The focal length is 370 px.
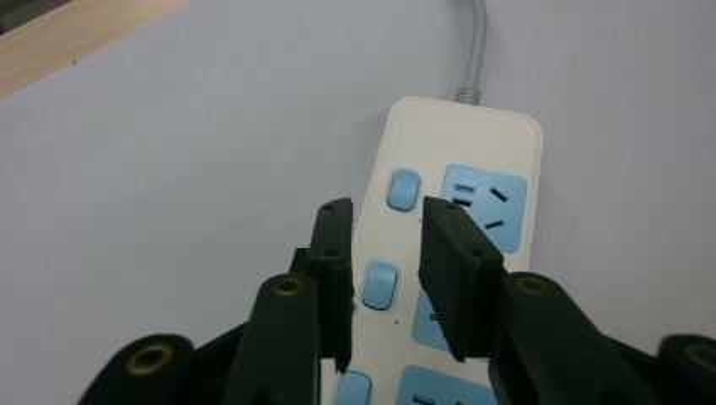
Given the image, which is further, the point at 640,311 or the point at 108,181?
the point at 108,181

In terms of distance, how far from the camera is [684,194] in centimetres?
17.9

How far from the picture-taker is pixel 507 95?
0.684ft

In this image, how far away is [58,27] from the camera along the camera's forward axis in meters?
0.300

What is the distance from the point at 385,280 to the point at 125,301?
5.35 inches

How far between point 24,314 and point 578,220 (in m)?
0.284

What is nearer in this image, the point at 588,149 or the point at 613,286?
the point at 613,286

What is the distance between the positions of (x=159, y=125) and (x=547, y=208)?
22.6 centimetres

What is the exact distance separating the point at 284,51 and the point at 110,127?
0.390 ft

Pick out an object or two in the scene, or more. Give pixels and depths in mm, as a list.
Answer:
- strip (460, 169): 161 mm
- blue switch (379, 284): 146 mm

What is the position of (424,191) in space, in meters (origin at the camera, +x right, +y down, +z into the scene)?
(0.029, -0.005, 0.159)

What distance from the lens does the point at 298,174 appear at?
0.663 feet

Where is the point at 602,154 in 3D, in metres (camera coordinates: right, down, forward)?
(0.127, -0.025, 0.190)

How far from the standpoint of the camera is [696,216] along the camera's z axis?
175 mm

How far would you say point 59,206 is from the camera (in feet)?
0.686

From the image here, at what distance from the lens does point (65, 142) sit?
0.226 metres

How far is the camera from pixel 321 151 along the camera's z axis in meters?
0.206

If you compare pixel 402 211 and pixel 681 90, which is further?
pixel 681 90
